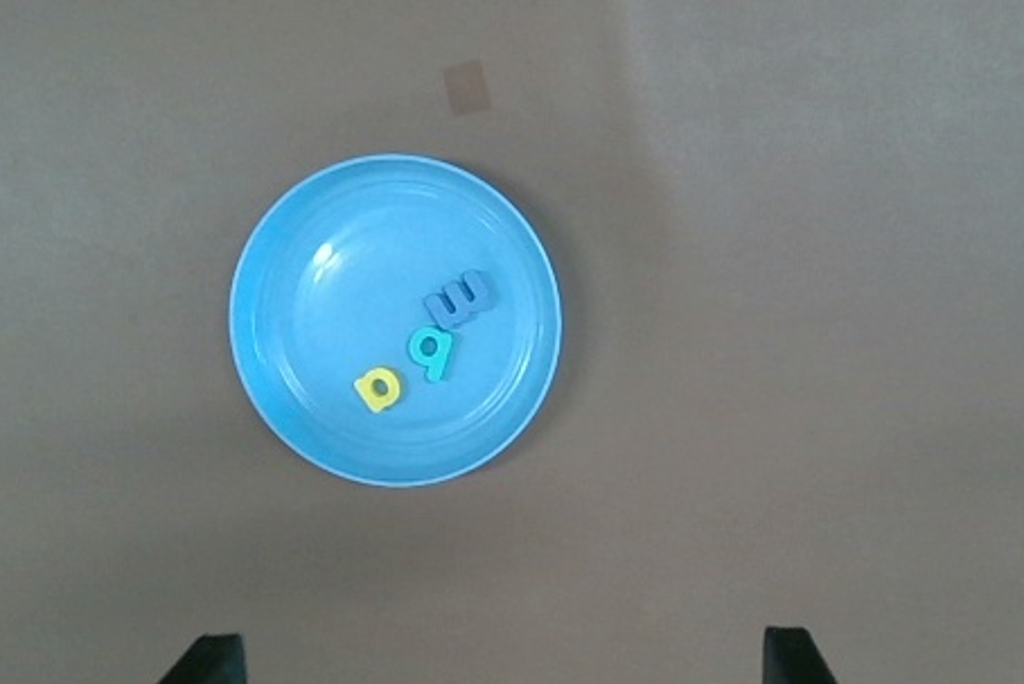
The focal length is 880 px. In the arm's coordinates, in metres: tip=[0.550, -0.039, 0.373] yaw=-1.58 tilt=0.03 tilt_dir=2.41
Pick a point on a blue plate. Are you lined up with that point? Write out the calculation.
Blue plate: pixel (389, 262)
Spot straight below the gripper: (559, 355)
Offset right in the picture ≈ -0.104 m
Offset up in the picture ≈ 0.056 m
Picture right, in the arm's axes = (cos(yaw), sin(yaw)) = (cos(-1.58), sin(-1.58)) = (-0.009, -1.000)
Picture up, in the arm's axes = (-sin(yaw), cos(yaw)) = (1.000, -0.009)
Move = offset right · picture right + offset up · picture up = -0.104 · (-0.009, -1.000) + 0.056 · (1.000, -0.009) = (0.057, 0.103) m
New position = tip + move = (0.550, -0.039) + (0.057, 0.103) = (0.607, 0.064) m
Distance to move = √(0.057² + 0.103²) = 0.118 m
Lined up (within 0.02 m)? 0.118 ≥ 0.02, so no
